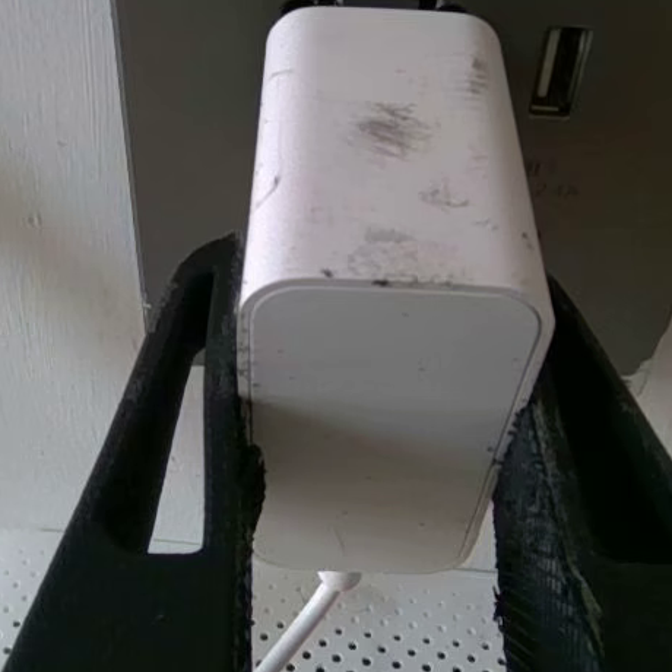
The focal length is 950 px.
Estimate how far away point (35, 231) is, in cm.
18.6
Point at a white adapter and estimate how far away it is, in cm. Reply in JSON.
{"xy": [390, 287], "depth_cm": 9.1}
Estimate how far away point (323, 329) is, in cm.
9.4
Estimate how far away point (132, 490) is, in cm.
8.8
